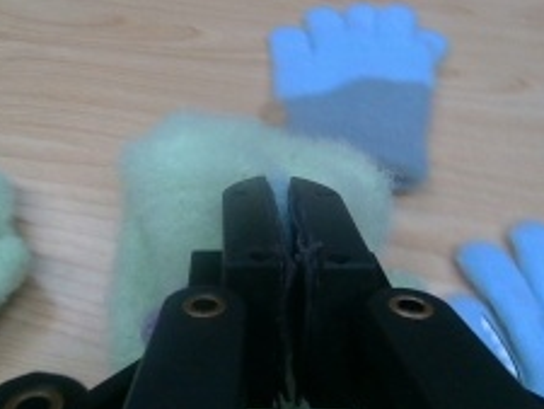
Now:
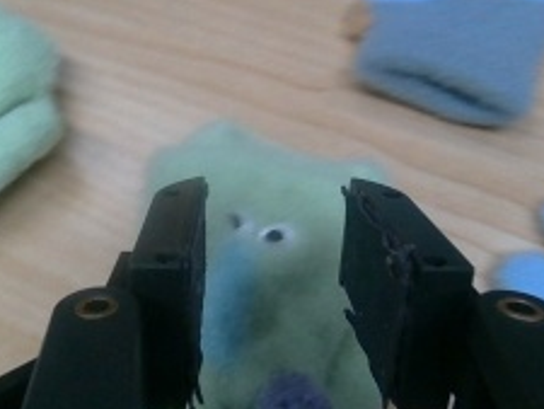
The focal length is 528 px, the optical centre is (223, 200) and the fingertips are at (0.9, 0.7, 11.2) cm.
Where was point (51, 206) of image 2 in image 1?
[30, 333]
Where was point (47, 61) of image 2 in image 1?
[5, 195]
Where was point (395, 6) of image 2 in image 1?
[303, 100]
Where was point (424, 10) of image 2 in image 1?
[327, 102]
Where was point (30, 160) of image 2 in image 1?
[7, 293]
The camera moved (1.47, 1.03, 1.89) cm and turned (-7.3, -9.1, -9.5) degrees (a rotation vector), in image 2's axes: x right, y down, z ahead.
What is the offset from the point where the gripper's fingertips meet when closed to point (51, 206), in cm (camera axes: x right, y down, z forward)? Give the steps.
Same point in image 1: (30, 333)
Lens distortion: small
With the camera's turn undone = (30, 333) rotated by (7.3, 9.1, 9.5) degrees = (111, 235)
Disparity in x = 111 - 51 = 60 px
Pixels from centre = 111 - 223 = -112 px
Depth = (focal length · move right - pixels from centre · move ahead) / disparity = (528 · 1.47 - (-112) · 1.89) / 60 = (776.16 - (-211.68)) / 60 = 987.84 / 60 = 16.5 cm
Right of the camera = (x - centre x) · depth / focal length = (51 - 223) · 16.5 / 528 = -5.4 cm
Down from the camera = (y - centre y) · depth / focal length = (206 - 200) · 16.5 / 528 = 0.2 cm
From the fingertips = (right, down, depth) - fingertips = (-5.4, 0.2, 16.5) - (0.9, 0.7, 11.2) = (-6.3, -0.5, 5.3) cm
Between the fingers? no
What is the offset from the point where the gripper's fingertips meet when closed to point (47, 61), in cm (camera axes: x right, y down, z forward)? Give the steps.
Same point in image 1: (5, 195)
Lens distortion: small
With the camera's turn undone = (5, 195) rotated by (7.3, 9.1, 9.5) degrees = (104, 101)
Disparity in x = 104 - 47 = 57 px
Pixels from centre = 104 - 223 = -119 px
Depth = (focal length · move right - pixels from centre · move ahead) / disparity = (528 · 1.47 - (-119) · 1.89) / 57 = (776.16 - (-224.91)) / 57 = 1001.07 / 57 = 17.6 cm
Right of the camera = (x - centre x) · depth / focal length = (47 - 223) · 17.6 / 528 = -5.9 cm
Down from the camera = (y - centre y) · depth / focal length = (61 - 200) · 17.6 / 528 = -4.6 cm
From the fingertips = (right, down, depth) - fingertips = (-5.9, -4.6, 17.6) - (0.9, 0.7, 11.2) = (-6.8, -5.3, 6.4) cm
Between the fingers? no
